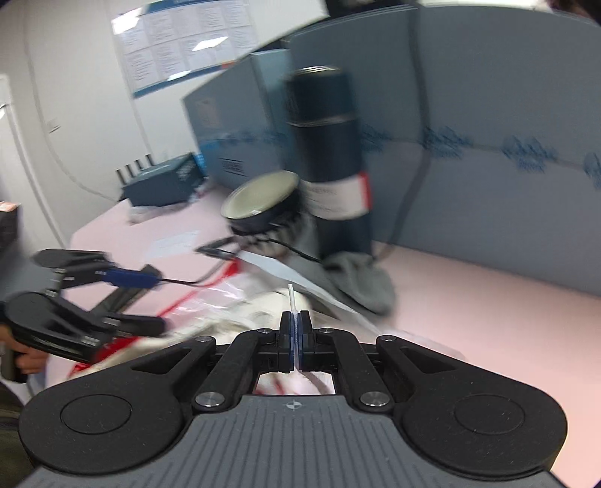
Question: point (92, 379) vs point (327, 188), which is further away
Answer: point (327, 188)

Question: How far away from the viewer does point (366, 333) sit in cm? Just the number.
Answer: 21.8

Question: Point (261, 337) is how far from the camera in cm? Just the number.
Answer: 9.8

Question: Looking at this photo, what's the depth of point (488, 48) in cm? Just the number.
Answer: 14.5

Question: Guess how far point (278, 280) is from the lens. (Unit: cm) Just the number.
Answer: 29.7

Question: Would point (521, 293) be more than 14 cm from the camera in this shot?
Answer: Yes

